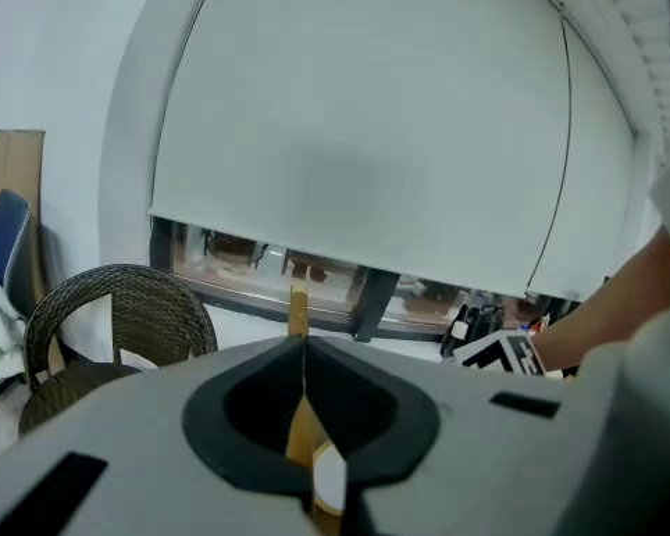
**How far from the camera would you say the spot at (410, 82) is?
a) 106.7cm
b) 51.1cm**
b)

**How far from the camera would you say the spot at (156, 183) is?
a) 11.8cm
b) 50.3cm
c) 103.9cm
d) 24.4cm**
b)

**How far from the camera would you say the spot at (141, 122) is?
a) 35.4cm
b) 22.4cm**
a)

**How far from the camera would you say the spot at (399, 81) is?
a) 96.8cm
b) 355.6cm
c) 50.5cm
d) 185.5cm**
c)

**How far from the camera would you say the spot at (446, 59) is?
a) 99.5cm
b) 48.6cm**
b)

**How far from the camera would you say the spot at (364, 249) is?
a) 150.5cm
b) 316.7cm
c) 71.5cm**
c)

